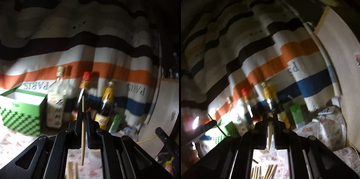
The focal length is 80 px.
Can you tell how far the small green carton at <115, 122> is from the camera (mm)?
roughly 362 mm
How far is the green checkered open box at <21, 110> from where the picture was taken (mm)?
roughly 194 mm
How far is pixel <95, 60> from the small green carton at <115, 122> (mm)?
roughly 293 mm
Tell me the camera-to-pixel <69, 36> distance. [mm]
roughly 311 mm
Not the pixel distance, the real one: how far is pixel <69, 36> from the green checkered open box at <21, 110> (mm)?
roughly 346 mm
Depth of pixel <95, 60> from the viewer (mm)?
roughly 344 mm
